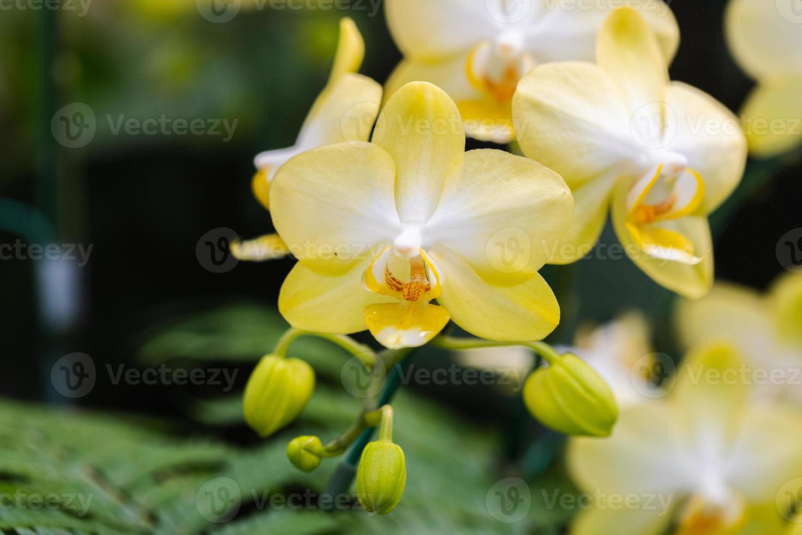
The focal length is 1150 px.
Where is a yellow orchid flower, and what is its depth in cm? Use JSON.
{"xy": [419, 231], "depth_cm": 30.8}
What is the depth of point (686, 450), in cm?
42.4
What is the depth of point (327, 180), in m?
0.296
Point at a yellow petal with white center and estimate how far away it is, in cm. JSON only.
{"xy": [502, 215], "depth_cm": 29.6}
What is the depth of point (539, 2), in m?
0.346
